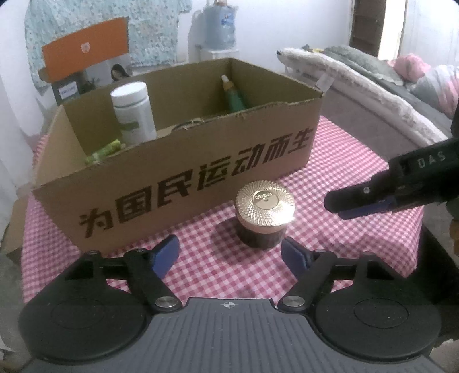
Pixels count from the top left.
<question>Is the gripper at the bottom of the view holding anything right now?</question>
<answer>Nothing clearly; its jaws look open</answer>
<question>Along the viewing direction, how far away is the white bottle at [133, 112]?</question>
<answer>Roughly 24.7 cm.</answer>
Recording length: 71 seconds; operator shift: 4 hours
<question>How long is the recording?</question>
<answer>71 seconds</answer>
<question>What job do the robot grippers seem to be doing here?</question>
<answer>Possibly packing or unpacking a box</answer>
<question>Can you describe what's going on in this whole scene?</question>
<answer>An open brown box with a few items inside sits on a table with a red and white patterned cloth. A round brown object with a pale top stands in front of it, near the dark gripper at the bottom of the view. Another black gripper reaches in from the right.</answer>
